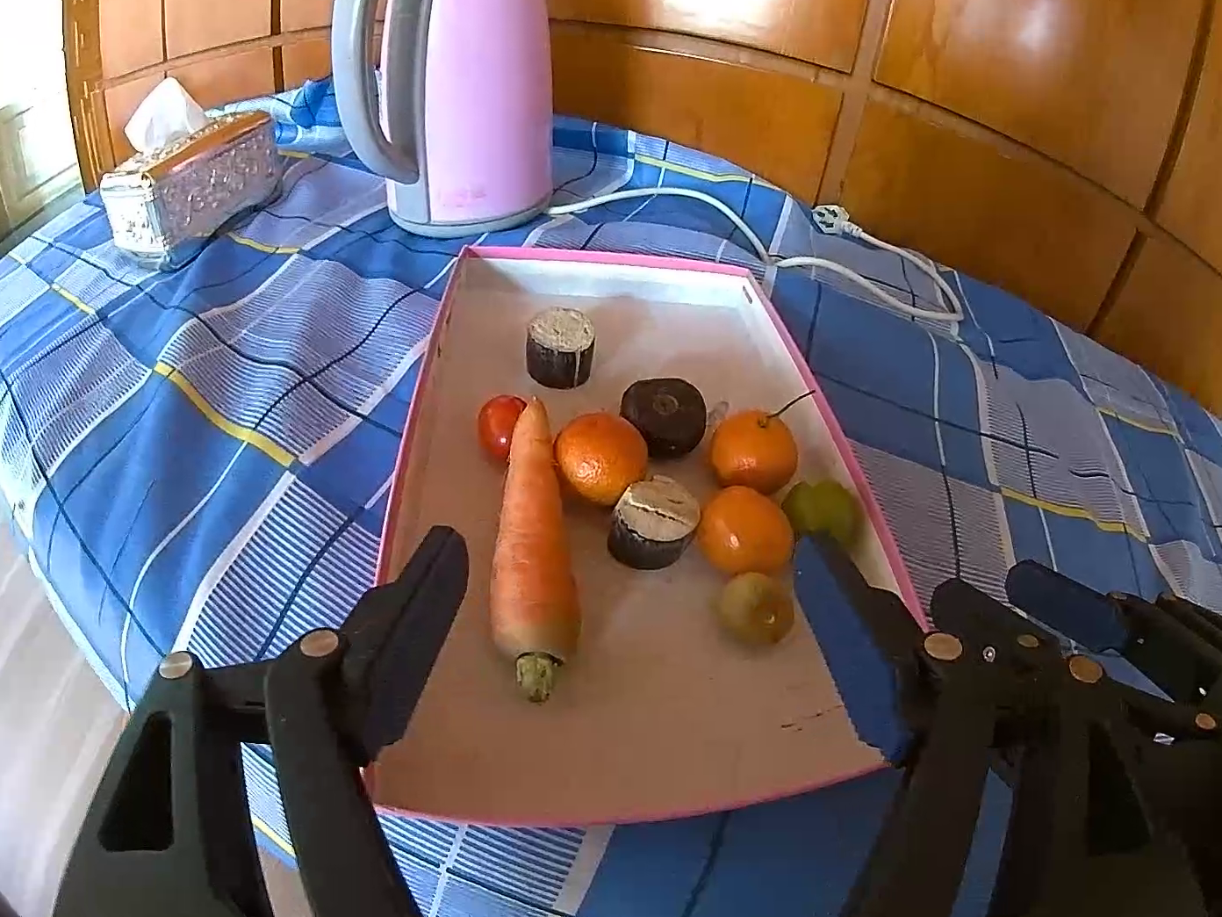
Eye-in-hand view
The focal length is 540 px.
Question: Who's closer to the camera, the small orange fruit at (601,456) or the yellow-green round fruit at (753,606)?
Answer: Should be the yellow-green round fruit.

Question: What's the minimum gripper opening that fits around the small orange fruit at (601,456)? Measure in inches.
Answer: Just about 1.3 inches.

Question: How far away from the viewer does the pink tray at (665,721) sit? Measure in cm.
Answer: About 15.7 centimetres.

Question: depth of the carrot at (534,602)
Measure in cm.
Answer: The carrot at (534,602) sits about 15.6 centimetres away.

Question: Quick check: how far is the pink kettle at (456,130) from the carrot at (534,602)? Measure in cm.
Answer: I'd say 32.2 centimetres.

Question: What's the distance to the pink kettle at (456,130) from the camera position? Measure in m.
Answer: I'd say 0.338 metres.

